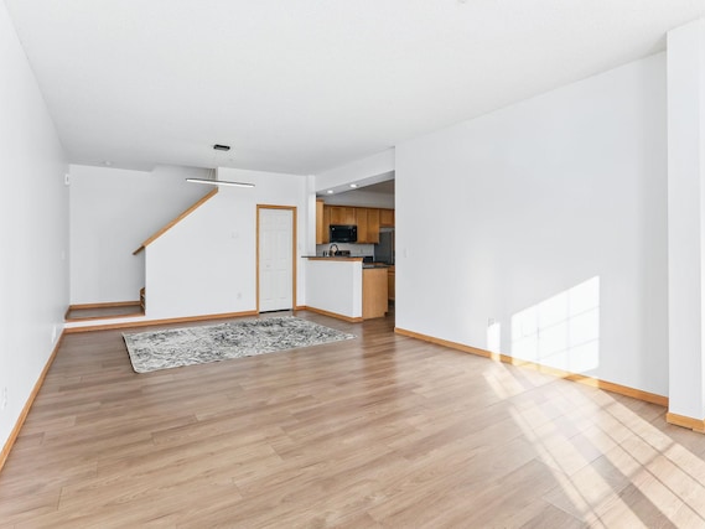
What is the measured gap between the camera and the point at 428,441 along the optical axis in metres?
2.45

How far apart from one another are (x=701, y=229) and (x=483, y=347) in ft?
7.41

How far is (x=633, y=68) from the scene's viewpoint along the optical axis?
10.2 ft

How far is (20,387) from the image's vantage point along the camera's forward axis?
2.78m

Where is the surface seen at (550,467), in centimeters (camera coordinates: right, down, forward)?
(108, 110, 215)

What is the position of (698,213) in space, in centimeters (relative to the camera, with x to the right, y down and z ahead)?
(225, -33, 256)

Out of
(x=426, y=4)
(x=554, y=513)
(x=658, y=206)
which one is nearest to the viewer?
(x=554, y=513)

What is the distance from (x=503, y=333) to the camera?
4128 millimetres

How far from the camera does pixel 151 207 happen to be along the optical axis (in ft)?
25.3

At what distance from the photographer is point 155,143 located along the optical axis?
5417 millimetres

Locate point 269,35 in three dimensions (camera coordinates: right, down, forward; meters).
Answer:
(-0.57, -1.57, 2.73)

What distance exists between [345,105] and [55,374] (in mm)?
3860

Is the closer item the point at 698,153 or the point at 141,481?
the point at 141,481

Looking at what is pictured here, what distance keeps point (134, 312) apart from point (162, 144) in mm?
2823

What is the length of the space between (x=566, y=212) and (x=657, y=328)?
1179 mm

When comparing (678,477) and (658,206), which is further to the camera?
(658,206)

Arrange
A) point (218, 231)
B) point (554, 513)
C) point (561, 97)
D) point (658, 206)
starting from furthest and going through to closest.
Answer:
1. point (218, 231)
2. point (561, 97)
3. point (658, 206)
4. point (554, 513)

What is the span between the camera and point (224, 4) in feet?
7.83

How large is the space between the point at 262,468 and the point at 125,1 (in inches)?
111

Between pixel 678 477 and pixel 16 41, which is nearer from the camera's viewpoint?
pixel 678 477

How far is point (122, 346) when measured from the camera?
4957mm

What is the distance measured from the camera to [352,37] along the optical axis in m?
2.75

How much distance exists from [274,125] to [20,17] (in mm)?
2449
